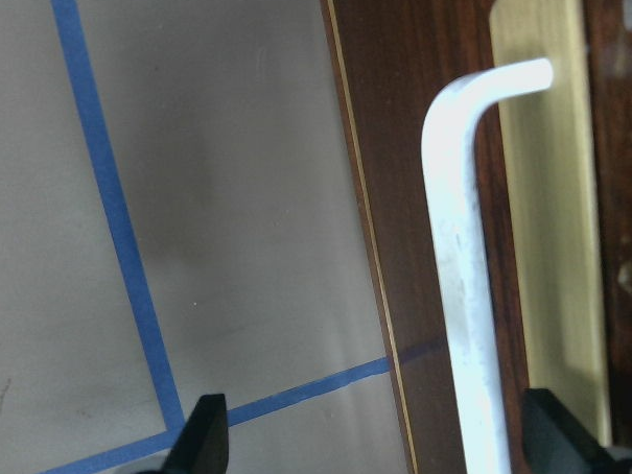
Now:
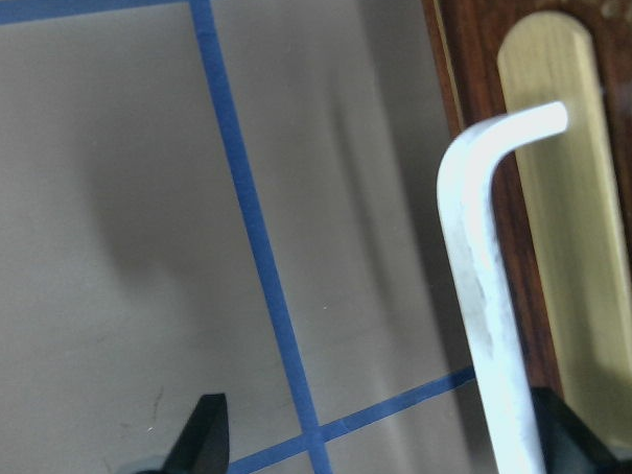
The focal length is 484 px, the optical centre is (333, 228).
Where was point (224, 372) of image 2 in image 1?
[78, 366]
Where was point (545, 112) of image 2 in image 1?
moved
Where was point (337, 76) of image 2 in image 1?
[216, 58]
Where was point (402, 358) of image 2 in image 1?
[281, 358]
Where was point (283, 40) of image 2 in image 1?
[153, 14]
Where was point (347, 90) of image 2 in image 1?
[227, 74]
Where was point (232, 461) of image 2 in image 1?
[87, 457]
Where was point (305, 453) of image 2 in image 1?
hidden
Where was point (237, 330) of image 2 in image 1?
[94, 323]
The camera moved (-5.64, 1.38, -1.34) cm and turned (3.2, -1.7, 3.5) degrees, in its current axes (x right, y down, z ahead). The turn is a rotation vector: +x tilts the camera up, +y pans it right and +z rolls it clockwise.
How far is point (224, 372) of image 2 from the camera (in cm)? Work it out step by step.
In image 1: (78, 366)
Lens distortion: small
Corrected for the turn = (78, 366) rotated by (-3.2, 1.7, -3.5) degrees = (101, 408)
Shift in x = 101 - 224 = -123 px
Pixels from centre = 101 - 333 = -232 px
Depth = (focal length * move right - pixels from centre * move ahead) / shift = (484 * (-5.64) - (-232) * (-1.34)) / (-123) = (-2729.76 - 310.88) / (-123) = -3040.64 / (-123) = 24.7 cm
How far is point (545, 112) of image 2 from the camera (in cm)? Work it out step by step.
In image 1: it moved, so can't triangulate
Depth: about 14.3 cm
